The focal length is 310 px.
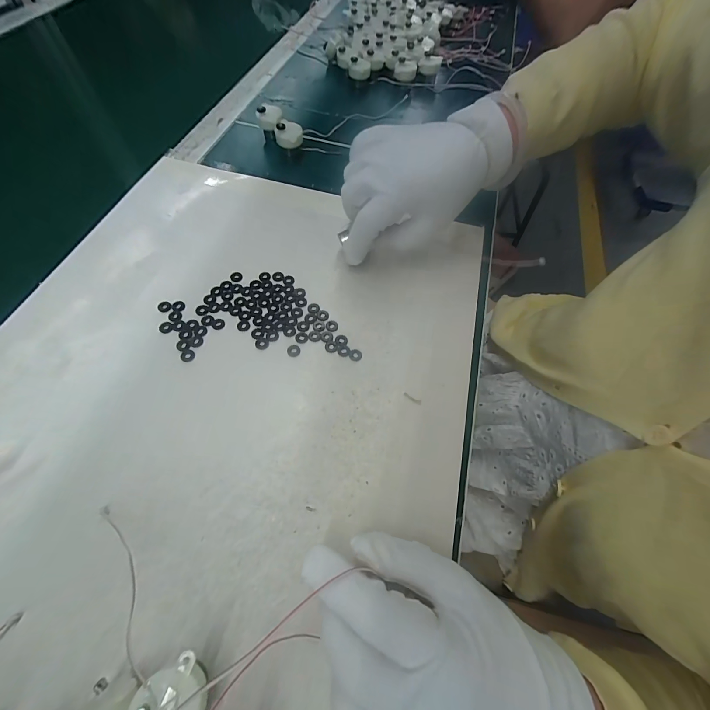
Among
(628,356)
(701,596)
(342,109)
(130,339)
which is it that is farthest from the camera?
(342,109)

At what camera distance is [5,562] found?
185 mm

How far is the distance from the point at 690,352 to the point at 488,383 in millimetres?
176

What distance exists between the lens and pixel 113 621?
0.18 metres

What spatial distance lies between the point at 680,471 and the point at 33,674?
0.36 metres

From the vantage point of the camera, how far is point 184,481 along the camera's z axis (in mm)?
211

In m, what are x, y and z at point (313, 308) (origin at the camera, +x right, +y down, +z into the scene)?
(-0.037, -0.042, 0.279)

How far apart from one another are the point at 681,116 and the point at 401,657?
38.7 centimetres

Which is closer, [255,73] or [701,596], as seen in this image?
[701,596]

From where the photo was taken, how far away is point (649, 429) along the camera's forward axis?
180 millimetres

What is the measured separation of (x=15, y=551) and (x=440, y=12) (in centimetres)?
88.5

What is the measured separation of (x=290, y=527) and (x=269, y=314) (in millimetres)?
169

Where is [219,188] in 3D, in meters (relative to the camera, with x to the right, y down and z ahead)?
(-0.154, -0.190, 0.354)

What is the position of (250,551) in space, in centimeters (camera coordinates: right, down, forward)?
(-6.6, 12.3, 19.5)

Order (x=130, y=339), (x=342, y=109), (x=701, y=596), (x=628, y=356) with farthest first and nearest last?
(x=342, y=109), (x=130, y=339), (x=628, y=356), (x=701, y=596)

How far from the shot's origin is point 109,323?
26.2cm

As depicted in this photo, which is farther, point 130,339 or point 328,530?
point 130,339

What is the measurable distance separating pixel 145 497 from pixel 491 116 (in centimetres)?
37.0

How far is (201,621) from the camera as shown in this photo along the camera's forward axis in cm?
17.8

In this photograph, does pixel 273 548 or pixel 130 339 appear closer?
pixel 273 548

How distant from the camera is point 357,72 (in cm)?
44.1

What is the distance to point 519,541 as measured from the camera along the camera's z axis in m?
0.32

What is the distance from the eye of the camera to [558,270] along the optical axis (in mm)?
1225
